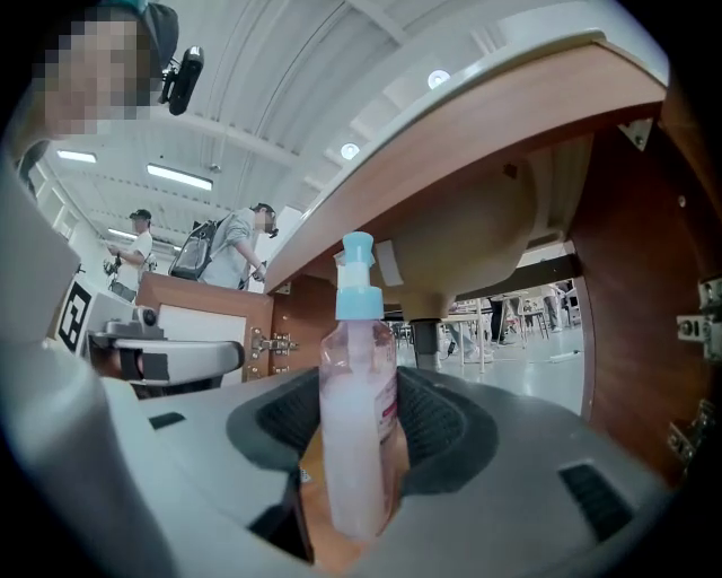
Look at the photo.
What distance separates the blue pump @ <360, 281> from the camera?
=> 9.5 cm.
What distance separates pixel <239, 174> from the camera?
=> 205.9 cm.
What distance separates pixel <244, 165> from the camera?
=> 192.2 cm.
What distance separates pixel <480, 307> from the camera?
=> 99.8 cm.
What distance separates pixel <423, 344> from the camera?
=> 24.1 cm.
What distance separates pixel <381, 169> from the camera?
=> 11.6 cm.
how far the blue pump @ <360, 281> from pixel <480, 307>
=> 121.9 cm.
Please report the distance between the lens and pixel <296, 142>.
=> 174.1 cm.
